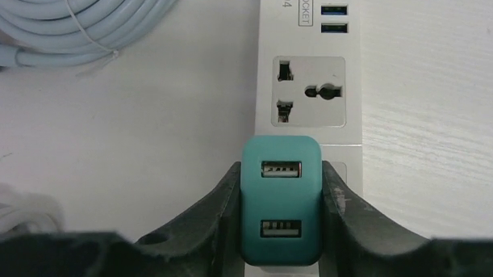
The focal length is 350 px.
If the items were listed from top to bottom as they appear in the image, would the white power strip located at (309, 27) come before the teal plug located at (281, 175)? yes
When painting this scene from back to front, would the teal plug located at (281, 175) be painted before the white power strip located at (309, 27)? no
